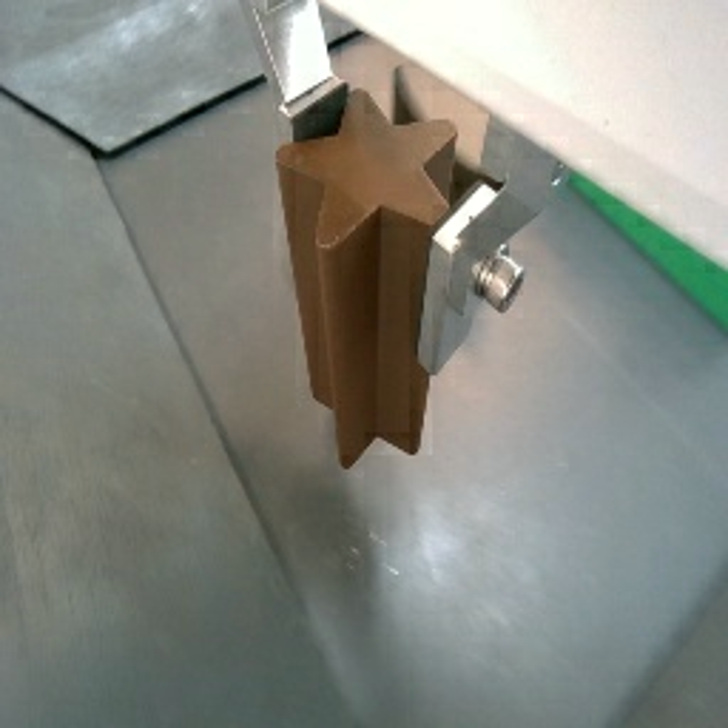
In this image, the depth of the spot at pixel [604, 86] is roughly 0.07 m.
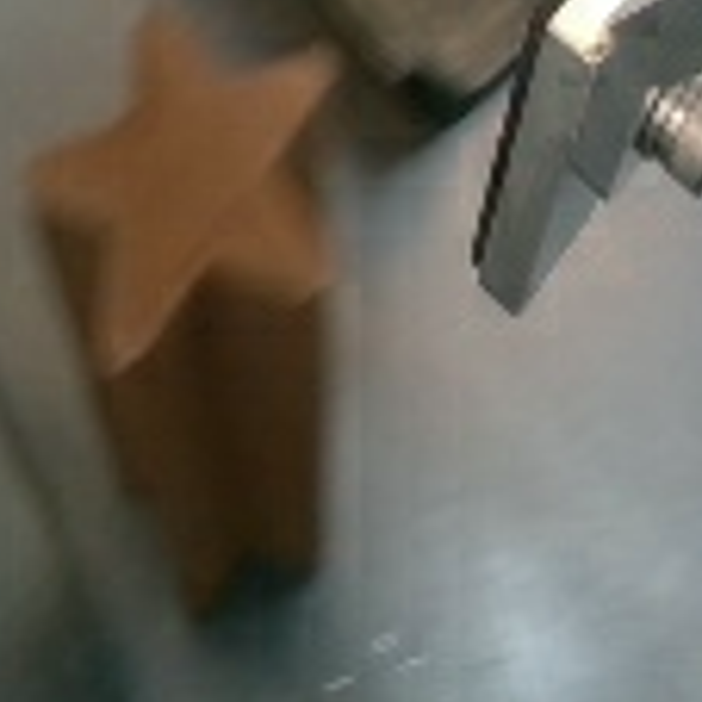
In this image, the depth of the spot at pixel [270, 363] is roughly 0.17 m.
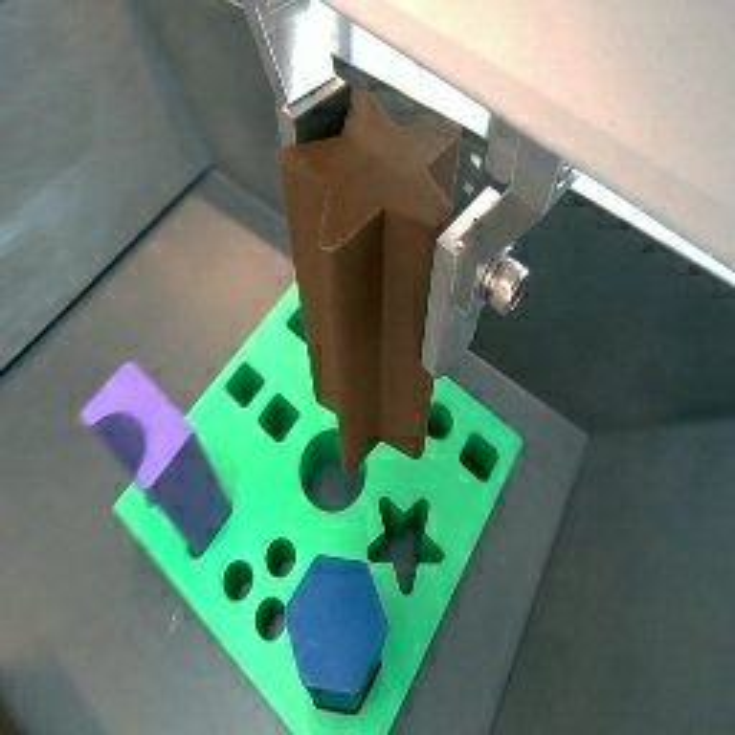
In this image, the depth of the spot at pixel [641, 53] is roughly 0.06 m.
